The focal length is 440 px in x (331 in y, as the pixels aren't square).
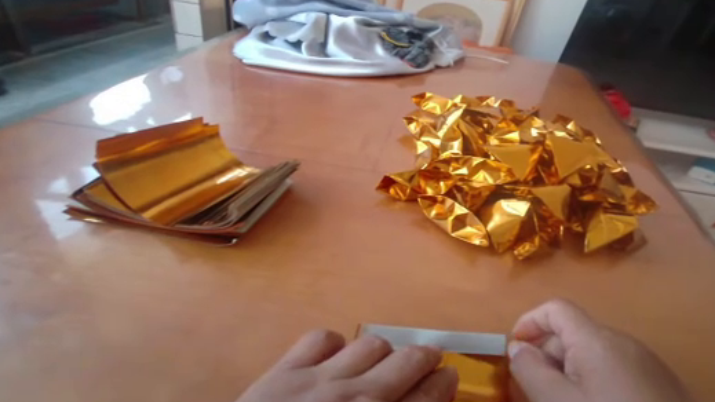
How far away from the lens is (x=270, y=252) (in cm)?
41.8

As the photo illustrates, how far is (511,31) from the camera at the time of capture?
132.9 cm

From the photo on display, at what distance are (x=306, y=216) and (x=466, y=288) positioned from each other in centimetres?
17.6

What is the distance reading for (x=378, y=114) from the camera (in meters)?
0.66

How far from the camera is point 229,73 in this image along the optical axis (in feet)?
4.67

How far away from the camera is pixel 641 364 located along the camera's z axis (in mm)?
240

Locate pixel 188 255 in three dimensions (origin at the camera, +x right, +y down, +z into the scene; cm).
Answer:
(-13.4, 5.4, 41.3)

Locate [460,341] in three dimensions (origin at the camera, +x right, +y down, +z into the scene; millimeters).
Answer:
(74, 126, 326)

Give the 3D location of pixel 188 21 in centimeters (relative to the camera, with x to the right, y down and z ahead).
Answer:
(-53.3, -76.6, 140.6)

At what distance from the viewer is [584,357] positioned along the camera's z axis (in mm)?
252

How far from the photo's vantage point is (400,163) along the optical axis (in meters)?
0.54

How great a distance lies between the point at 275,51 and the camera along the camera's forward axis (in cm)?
78.2

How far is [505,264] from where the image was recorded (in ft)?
1.35

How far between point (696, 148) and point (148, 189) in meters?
1.47
